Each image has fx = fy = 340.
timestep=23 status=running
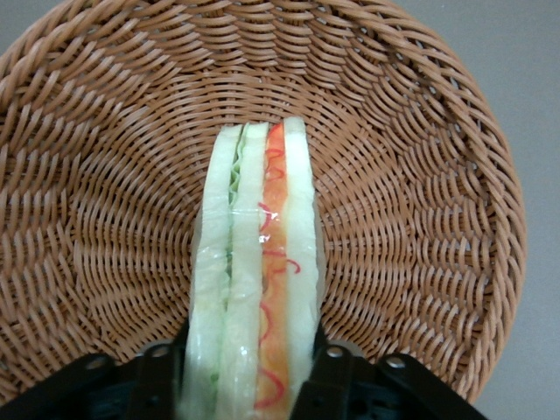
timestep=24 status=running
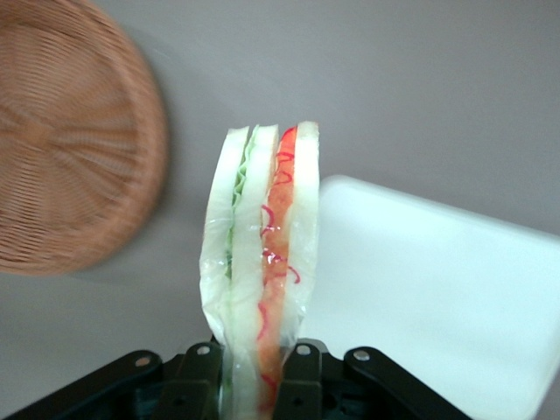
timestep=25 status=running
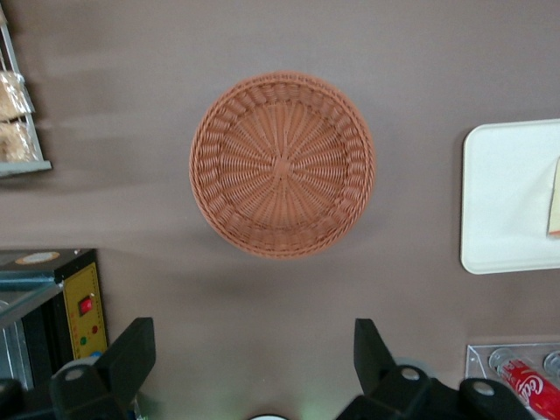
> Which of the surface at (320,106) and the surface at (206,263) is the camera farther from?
the surface at (206,263)
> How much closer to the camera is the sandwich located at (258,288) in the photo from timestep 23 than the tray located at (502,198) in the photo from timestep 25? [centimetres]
47.4 centimetres
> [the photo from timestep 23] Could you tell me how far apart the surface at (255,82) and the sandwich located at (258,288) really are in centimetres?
12.6 centimetres
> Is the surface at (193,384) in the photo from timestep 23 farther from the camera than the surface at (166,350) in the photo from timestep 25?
no
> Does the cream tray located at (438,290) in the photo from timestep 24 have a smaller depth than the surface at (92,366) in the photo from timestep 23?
no
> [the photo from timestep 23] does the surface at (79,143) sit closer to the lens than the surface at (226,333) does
no
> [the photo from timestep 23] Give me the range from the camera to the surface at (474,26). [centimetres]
20.9 centimetres
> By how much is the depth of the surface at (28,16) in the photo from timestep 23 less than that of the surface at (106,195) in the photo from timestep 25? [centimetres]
39.7 centimetres
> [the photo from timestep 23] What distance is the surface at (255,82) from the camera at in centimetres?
19.6 centimetres
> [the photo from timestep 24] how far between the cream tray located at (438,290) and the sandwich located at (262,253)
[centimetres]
37.6 centimetres
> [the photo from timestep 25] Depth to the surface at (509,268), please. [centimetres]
62.5 centimetres
